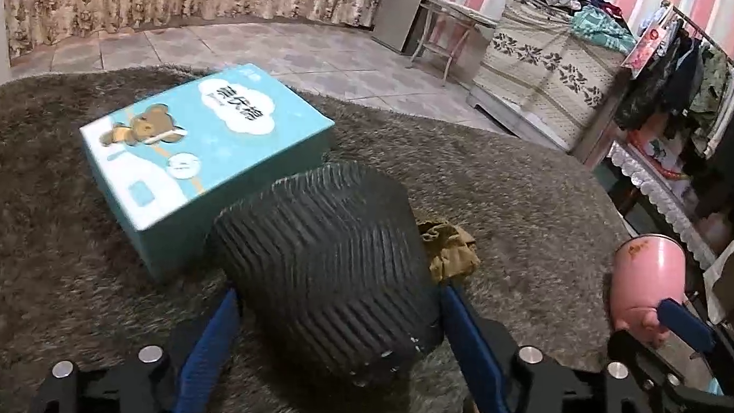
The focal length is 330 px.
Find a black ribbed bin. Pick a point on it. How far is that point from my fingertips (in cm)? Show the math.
Where the fingertips would meet: at (338, 291), depth ≈ 13.1 cm
Black ribbed bin: at (334, 272), depth ≈ 9.5 cm
Ahead = object depth - fingertip depth = 9.5 - 13.1 = -3.6 cm
Right of the fingertips ≈ -0.1 cm
Down from the fingertips ≈ -1.5 cm
Straight-line distance = √(ahead² + right² + down²) = √((-3.6)² + (-0.1)² + (-1.5)²) = 3.9 cm
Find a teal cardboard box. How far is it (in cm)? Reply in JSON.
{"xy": [200, 148], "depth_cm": 12.4}
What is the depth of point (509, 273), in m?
0.189
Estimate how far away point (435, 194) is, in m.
0.215
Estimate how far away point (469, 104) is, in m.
1.969
